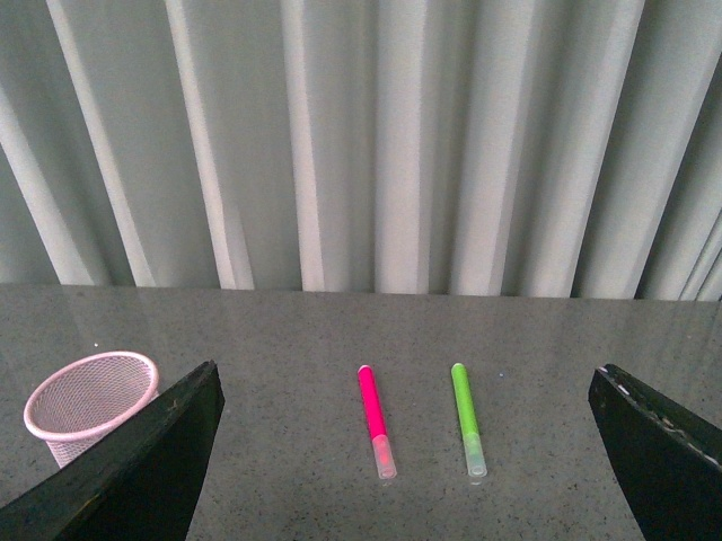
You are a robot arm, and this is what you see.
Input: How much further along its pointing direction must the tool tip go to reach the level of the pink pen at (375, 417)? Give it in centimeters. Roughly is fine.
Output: The pink pen at (375, 417) is 23 centimeters ahead.
